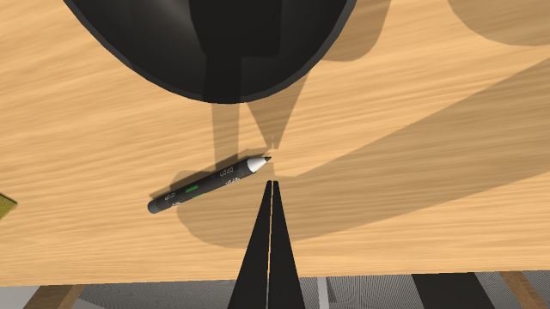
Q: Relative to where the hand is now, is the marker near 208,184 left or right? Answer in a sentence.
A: To grasp the marker near 208,184, the jaws have to slide left.
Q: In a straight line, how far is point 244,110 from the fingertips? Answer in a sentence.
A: Point 244,110 is located 4.9cm from the end effector's fingertips.
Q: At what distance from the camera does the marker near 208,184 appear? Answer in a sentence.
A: From the lens, the marker near 208,184 is about 15.9cm away.
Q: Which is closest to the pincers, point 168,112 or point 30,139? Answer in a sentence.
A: Out of point 168,112 and point 30,139, the TCP is closer to point 168,112.
